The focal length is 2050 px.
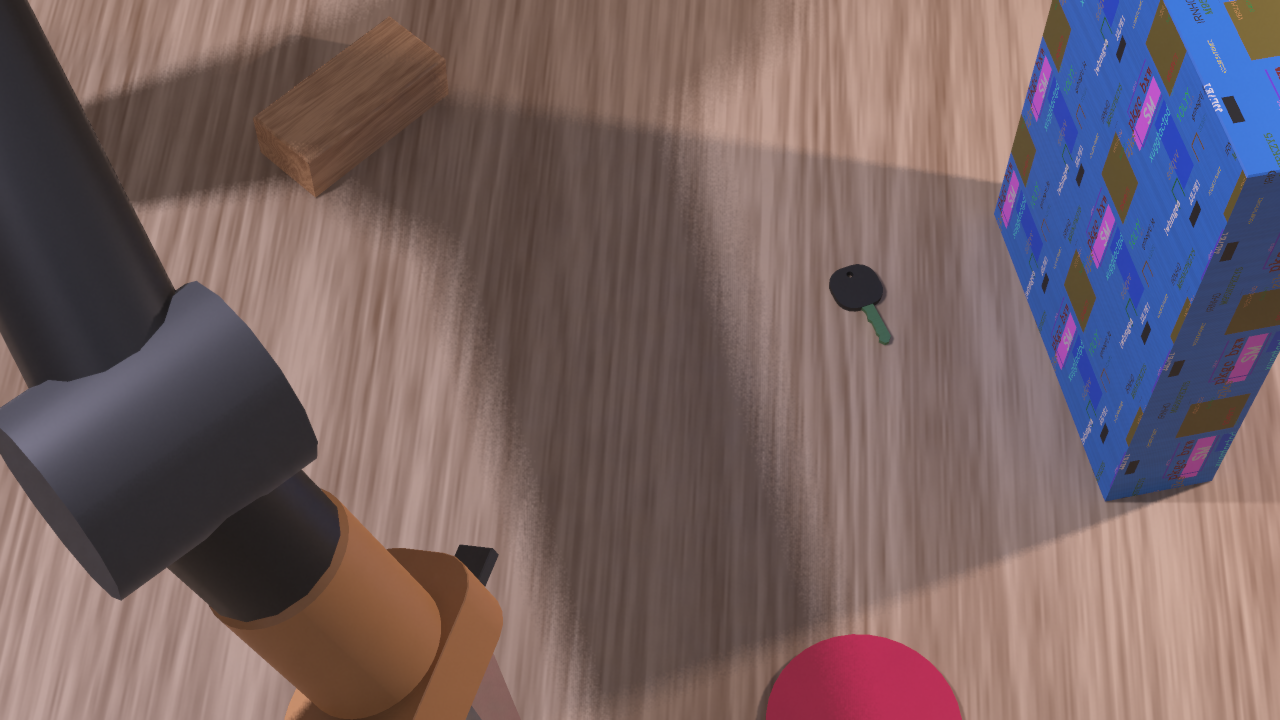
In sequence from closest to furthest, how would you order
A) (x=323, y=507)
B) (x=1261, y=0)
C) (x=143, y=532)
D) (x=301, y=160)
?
1. (x=143, y=532)
2. (x=323, y=507)
3. (x=1261, y=0)
4. (x=301, y=160)

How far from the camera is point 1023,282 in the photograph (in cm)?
114.7

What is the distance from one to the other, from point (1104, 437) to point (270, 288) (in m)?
0.462

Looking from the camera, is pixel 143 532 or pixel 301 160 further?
pixel 301 160

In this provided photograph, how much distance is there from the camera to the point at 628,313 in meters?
1.139

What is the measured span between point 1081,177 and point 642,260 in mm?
258

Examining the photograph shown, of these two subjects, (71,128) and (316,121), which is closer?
(71,128)

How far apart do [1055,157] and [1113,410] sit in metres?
0.134

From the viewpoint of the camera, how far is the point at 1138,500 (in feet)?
3.547

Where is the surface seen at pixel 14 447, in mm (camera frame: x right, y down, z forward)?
(-188, 26, 614)

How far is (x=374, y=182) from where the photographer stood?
1184 millimetres

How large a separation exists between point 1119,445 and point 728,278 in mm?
240

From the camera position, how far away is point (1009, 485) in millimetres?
1085

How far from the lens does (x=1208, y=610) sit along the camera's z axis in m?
1.048

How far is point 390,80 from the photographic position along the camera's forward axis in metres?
1.181

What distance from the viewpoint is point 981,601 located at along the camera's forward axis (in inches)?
41.28

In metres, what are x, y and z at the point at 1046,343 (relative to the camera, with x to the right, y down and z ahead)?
(0.224, -0.009, 1.127)
